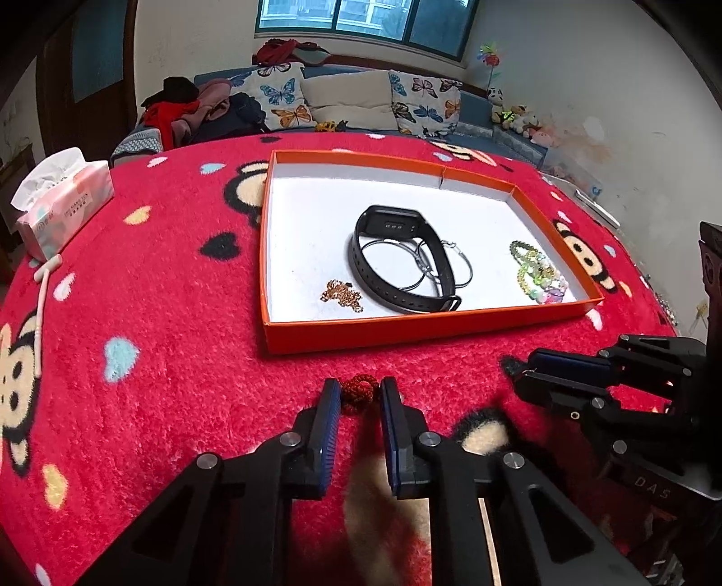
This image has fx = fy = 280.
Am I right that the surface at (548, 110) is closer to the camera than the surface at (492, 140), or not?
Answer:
Yes
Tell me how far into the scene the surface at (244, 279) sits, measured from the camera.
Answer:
16.7 cm
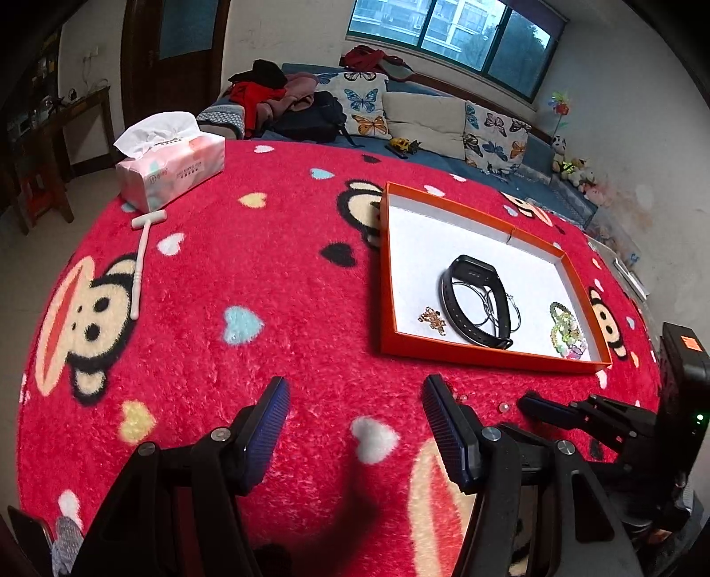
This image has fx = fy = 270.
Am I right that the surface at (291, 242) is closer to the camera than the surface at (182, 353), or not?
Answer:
No
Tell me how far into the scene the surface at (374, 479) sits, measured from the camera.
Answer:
14.1 cm
